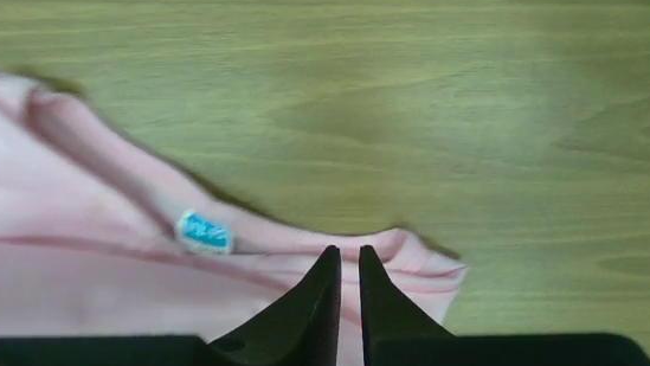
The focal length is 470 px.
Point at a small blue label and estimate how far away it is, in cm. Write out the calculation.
Position in the image: (204, 231)
Edges: (177, 223), (231, 249)
Span in pixels = sqrt((231 - 177)^2 + (249 - 223)^2) = 60 px
Real span: about 2.7 cm
Distance from the camera = focal length * real span / span in pixels = 470 * 2.7 / 60 = 21.1 cm
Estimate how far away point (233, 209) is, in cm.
21.4
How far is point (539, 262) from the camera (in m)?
0.224
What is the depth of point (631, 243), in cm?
22.2
